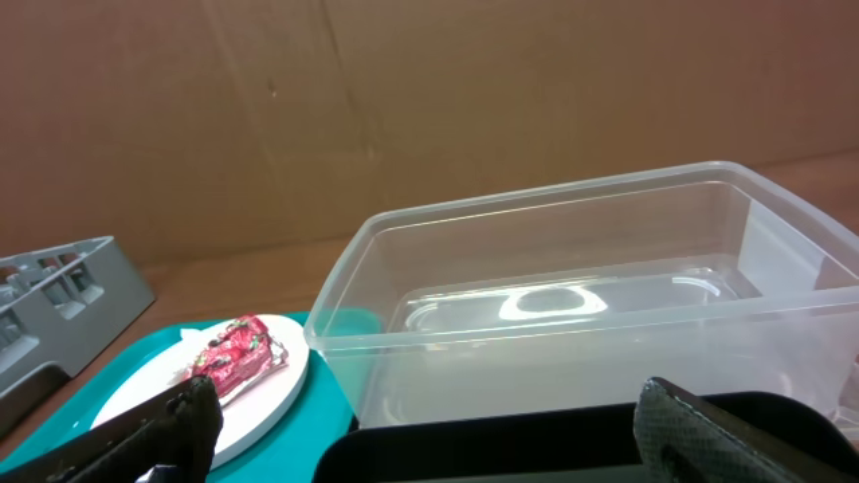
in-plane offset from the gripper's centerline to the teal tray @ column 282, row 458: Left 4 inches, down 8 inches.
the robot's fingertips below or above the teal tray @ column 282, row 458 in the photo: Above.
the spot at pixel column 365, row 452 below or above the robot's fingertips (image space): Below.
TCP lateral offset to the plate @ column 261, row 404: Left 5 inches.
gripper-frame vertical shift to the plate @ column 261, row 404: Down 8 inches.
